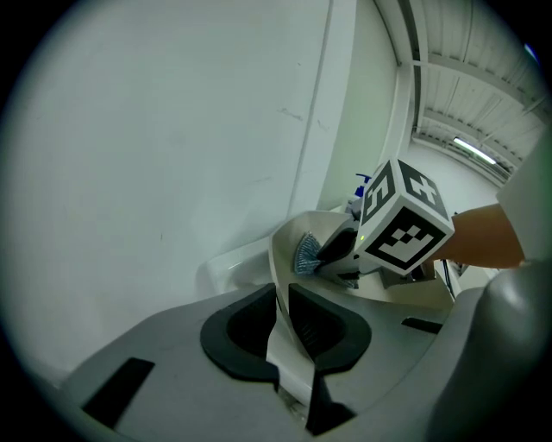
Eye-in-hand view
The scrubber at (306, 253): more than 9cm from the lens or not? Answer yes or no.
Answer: Yes.
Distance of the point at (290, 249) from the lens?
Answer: About 20.2cm.
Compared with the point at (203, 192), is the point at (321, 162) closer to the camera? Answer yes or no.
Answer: No.
